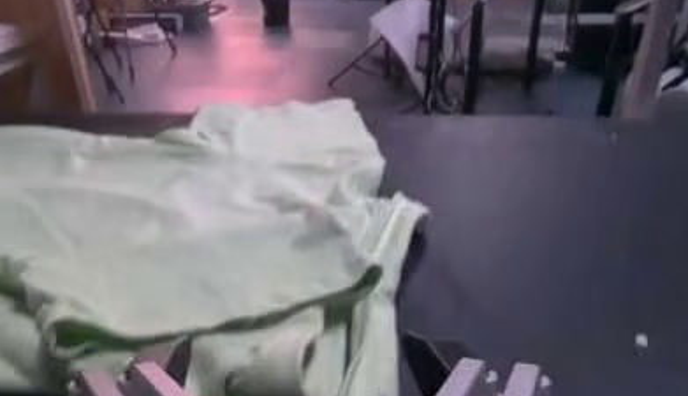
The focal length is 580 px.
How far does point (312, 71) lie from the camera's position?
12.393 feet

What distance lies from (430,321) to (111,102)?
337.2 cm

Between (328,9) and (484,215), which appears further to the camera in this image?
(328,9)

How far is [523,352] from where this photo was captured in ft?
0.957

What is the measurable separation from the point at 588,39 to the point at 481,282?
368.7 cm

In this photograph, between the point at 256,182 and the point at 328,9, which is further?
the point at 328,9

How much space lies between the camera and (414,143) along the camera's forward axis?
0.523 metres

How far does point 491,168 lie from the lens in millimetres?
479

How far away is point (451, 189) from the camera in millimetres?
445

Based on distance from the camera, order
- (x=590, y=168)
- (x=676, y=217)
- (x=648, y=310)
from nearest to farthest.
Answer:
(x=648, y=310) → (x=676, y=217) → (x=590, y=168)

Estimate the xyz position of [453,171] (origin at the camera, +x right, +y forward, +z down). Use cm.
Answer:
(8.4, 47.3, -2.1)

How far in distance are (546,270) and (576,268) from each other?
1.8 centimetres

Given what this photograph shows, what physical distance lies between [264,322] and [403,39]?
9.836ft

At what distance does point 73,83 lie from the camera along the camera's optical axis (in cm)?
111.0

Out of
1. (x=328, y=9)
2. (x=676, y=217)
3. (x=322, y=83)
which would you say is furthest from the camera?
(x=328, y=9)

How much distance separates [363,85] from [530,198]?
121.79 inches

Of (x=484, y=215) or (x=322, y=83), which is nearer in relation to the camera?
(x=484, y=215)

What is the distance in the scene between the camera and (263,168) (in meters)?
0.473

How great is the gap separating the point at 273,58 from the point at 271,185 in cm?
380.0

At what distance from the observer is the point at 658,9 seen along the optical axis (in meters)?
1.462

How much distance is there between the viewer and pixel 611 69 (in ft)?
7.268

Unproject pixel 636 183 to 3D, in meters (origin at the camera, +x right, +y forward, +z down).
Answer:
(0.211, 0.451, -0.010)

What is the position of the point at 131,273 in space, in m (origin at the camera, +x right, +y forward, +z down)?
(-0.124, 0.325, 0.044)
